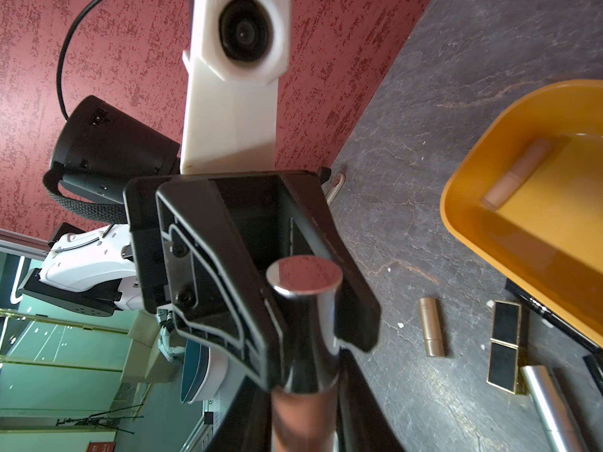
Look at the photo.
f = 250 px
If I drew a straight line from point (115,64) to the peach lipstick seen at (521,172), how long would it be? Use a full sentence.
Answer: A straight line from point (115,64) to the peach lipstick seen at (521,172) would be 696mm long.
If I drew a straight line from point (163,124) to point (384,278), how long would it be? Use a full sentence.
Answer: A straight line from point (163,124) to point (384,278) would be 557mm long.
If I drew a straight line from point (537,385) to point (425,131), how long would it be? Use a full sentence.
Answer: A straight line from point (537,385) to point (425,131) would be 356mm long.
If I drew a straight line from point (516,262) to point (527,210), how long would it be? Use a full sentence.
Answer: A straight line from point (516,262) to point (527,210) would be 56mm long.
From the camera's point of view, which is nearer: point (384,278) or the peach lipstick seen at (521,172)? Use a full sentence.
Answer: Comparing how far point (384,278) and the peach lipstick seen at (521,172) are from the camera, the nearer is the peach lipstick seen at (521,172).
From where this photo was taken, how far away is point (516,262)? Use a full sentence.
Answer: Point (516,262) sits 266mm from the camera.
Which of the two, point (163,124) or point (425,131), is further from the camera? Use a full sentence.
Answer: Of point (163,124) and point (425,131), the more distant from the viewpoint is point (163,124).
